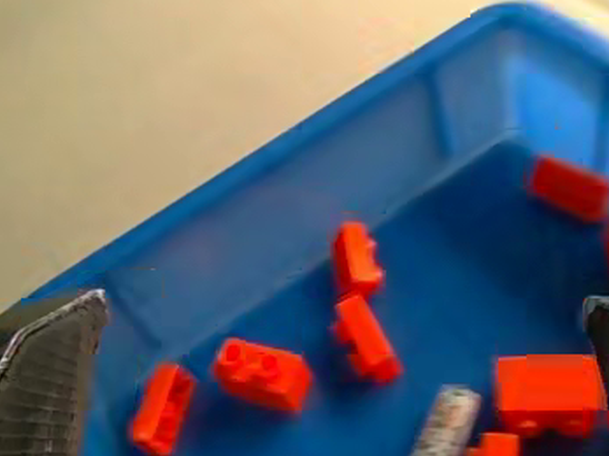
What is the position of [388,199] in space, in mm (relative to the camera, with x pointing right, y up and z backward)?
(34, 12, -285)

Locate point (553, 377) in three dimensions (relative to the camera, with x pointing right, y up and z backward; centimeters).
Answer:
(7.5, -4.5, -20.7)

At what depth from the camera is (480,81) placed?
0.908ft

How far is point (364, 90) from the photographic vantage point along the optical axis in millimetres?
266

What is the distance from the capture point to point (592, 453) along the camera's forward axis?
200 mm

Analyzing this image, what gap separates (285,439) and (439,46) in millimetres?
157

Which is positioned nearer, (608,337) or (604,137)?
(608,337)

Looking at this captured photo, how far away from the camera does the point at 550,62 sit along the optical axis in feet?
0.833

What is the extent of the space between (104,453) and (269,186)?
0.114 metres

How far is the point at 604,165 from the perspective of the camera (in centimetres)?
25.2

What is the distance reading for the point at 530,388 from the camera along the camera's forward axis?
0.207 m

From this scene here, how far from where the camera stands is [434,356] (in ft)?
0.775

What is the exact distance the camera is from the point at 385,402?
0.760 feet

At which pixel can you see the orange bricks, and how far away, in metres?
(262, 372), 0.234 metres

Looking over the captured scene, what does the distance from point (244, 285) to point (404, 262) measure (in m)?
0.064

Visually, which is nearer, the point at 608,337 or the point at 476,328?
the point at 608,337

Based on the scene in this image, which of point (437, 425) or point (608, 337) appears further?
point (437, 425)
